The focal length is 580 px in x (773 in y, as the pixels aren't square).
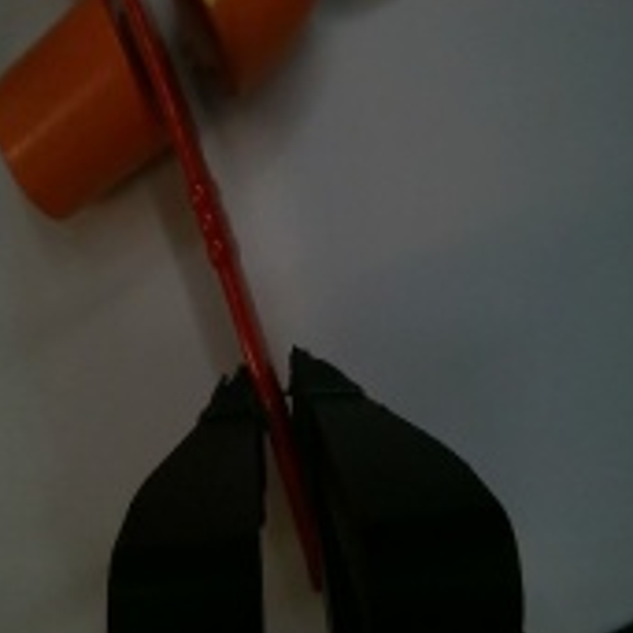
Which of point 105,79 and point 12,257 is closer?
point 105,79

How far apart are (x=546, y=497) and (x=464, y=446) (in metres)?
0.02

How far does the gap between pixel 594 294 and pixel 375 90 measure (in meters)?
0.07

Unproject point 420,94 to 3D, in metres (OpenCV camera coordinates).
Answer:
(0.029, -0.047, 0.165)

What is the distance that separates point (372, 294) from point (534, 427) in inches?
2.01

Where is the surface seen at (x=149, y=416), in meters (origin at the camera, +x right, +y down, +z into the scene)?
(-0.048, 0.022, 0.165)

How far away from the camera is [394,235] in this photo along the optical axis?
16.4cm

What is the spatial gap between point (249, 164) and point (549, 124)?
0.08 m

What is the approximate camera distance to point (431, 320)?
16.4 cm

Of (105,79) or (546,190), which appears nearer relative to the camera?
(105,79)

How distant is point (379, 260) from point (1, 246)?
0.11m

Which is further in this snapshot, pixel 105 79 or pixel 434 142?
pixel 434 142

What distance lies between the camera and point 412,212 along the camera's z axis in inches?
6.48

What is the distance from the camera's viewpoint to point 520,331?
16.3 cm

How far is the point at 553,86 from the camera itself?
0.16 m

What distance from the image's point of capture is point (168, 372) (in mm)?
166

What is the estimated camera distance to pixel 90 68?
132mm

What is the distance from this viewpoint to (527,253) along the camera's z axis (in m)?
0.16

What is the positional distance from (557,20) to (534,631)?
0.12 m

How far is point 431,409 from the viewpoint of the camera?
6.41 inches

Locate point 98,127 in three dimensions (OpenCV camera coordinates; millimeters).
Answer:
(-53, -34, 136)
